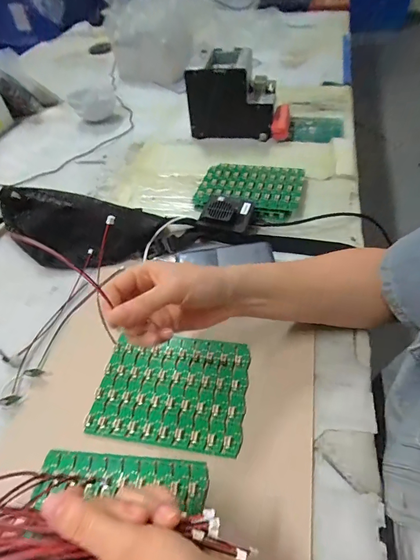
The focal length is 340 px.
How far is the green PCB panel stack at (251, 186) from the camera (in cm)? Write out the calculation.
Edges: (196, 189), (302, 196)
Real size ≈ 19.1 cm
Size in pixels = √((302 − 196)² + (196 − 189)²) = 106 px
Depth = focal length × real size / size in pixels = 340 × 19.1 / 106 = 61.3 cm
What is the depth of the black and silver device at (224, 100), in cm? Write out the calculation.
Edges: (234, 48), (234, 138)
Real size ≈ 19.9 cm
Size in pixels = 138 − 48 = 90 px
Depth = focal length × real size / size in pixels = 340 × 19.9 / 90 = 75.2 cm
